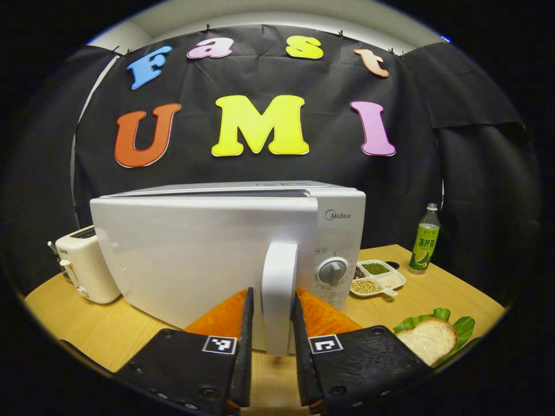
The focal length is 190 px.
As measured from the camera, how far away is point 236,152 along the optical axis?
0.605 m

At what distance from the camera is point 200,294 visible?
0.150m

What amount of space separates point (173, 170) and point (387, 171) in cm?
80.5

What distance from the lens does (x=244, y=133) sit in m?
0.601

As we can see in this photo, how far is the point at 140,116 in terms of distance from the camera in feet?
1.614

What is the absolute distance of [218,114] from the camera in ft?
1.890

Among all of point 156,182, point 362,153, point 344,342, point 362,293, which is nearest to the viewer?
point 344,342

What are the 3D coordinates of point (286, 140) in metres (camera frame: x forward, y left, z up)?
(0.622, -0.033, 0.274)

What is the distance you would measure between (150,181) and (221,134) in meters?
0.320

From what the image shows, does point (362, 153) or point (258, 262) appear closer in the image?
point (258, 262)

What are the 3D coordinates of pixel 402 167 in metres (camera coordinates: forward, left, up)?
(0.624, -0.516, 0.190)

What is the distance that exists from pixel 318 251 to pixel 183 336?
16.8 centimetres

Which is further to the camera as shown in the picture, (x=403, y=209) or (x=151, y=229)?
(x=403, y=209)

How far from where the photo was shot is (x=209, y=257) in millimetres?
139

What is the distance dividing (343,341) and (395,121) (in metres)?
0.884

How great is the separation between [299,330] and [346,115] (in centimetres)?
77.4

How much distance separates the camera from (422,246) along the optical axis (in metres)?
0.332

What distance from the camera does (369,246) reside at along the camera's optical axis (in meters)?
0.661

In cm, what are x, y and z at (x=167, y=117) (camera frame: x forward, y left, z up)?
(52.8, 41.3, 39.1)

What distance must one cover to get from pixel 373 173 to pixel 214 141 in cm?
60.4

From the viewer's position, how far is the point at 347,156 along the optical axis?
2.069 feet

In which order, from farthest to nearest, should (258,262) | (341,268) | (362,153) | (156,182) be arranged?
(362,153) > (156,182) > (341,268) > (258,262)

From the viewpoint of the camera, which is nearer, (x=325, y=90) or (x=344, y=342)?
(x=344, y=342)
